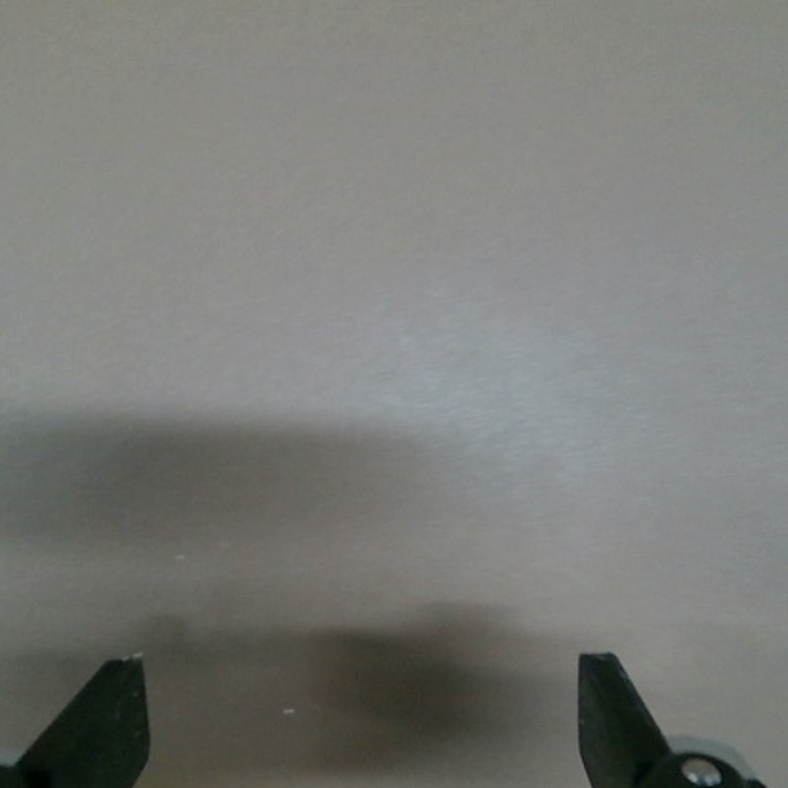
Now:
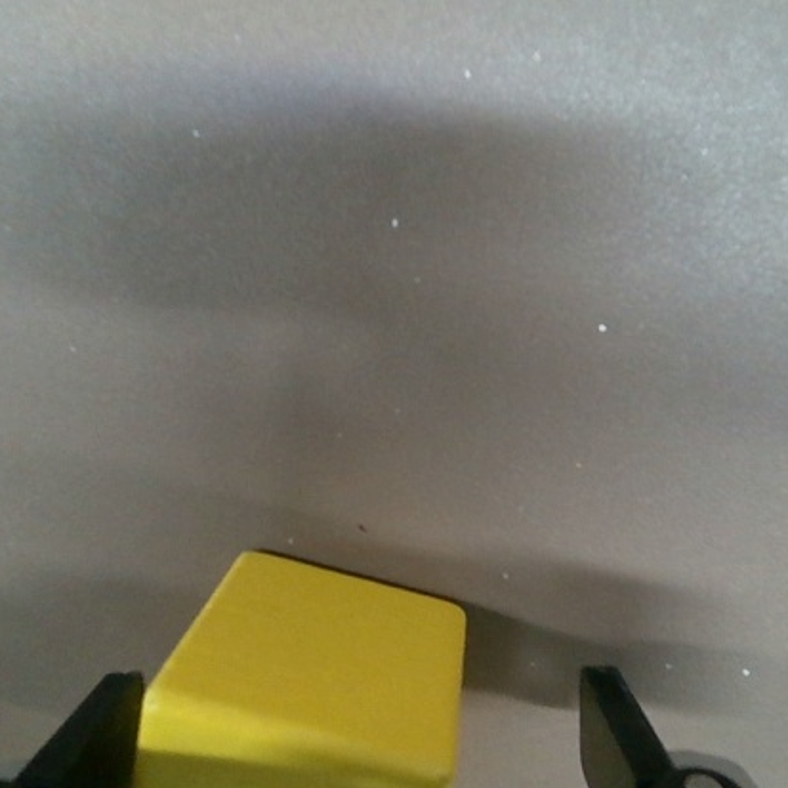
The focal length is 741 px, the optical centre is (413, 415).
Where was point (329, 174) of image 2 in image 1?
[85, 635]
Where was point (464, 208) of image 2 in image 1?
[181, 650]
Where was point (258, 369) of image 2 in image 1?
hidden
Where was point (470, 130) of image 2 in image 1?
[181, 600]
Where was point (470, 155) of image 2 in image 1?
[182, 615]
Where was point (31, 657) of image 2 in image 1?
out of view
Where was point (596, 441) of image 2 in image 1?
out of view
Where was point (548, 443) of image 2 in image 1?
out of view
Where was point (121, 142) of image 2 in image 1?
out of view
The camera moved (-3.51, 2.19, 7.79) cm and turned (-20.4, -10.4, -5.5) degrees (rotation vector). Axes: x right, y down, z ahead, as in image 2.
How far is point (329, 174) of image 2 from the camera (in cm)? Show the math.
Match in image 1: (85, 635)
Lens distortion: small
Corrected for the turn = (85, 635) rotated by (20.4, 10.4, 5.5) degrees = (238, 337)
Disparity in y = 337 - 174 = 163 px
Pixels from centre = 337 - 415 = -78 px
Depth = (focal length * move down - pixels from centre * move ahead) / disparity = (741 * 2.19 - (-78) * 7.79) / 163 = (1622.79 - (-607.62)) / 163 = 2230.41 / 163 = 13.7 cm
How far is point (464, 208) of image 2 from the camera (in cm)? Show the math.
Match in image 1: (181, 650)
Lens distortion: small
Corrected for the turn = (181, 650) rotated by (20.4, 10.4, 5.5) degrees = (322, 360)
Disparity in y = 360 - 208 = 152 px
Pixels from centre = 360 - 415 = -55 px
Depth = (focal length * move down - pixels from centre * move ahead) / disparity = (741 * 2.19 - (-55) * 7.79) / 152 = (1622.79 - (-428.45)) / 152 = 2051.24 / 152 = 13.5 cm
